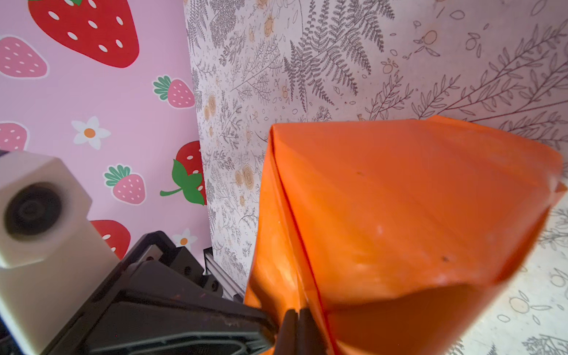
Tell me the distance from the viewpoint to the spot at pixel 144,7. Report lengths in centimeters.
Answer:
58.3 cm.
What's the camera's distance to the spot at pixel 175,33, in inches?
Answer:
24.4 in.
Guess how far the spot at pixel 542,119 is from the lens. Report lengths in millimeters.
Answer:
121 mm.
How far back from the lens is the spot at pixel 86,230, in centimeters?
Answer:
13.3 cm.
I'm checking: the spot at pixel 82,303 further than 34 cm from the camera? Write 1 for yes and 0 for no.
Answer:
0
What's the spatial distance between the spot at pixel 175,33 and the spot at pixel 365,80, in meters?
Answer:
0.584 m.
